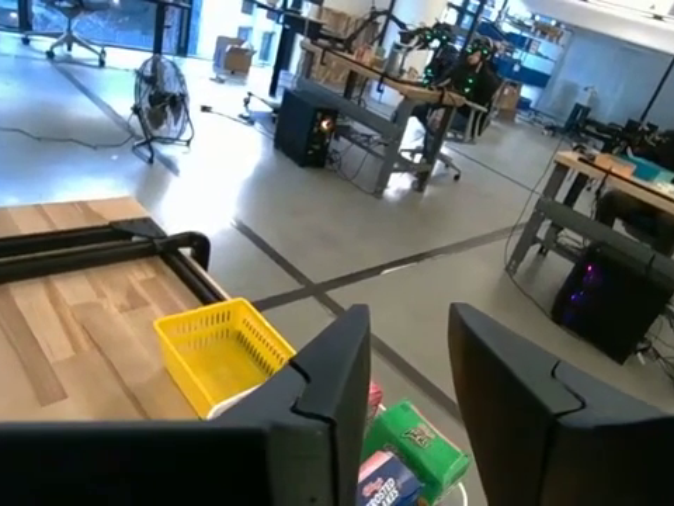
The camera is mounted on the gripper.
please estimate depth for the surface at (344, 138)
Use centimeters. 362.1
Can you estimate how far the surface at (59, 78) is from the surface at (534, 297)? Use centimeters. 407.8
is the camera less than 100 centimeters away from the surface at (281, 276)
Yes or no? No
